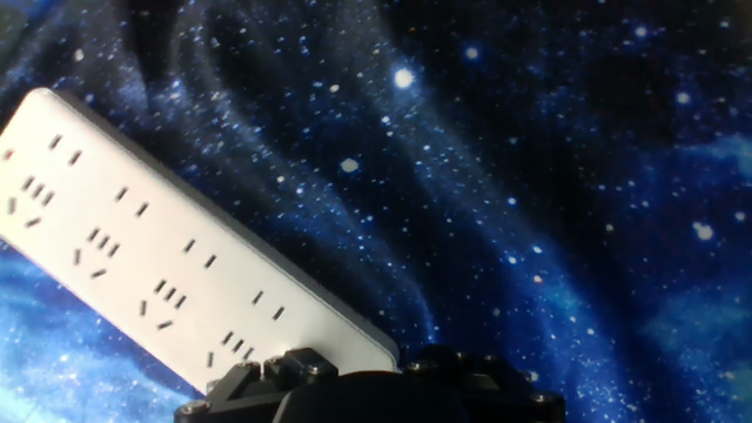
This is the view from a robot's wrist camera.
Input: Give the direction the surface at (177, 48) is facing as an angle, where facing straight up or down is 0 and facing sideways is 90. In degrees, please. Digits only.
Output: 0
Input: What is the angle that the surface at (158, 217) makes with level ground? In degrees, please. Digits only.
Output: 1
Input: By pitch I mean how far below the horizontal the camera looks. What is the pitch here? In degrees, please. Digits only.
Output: 83
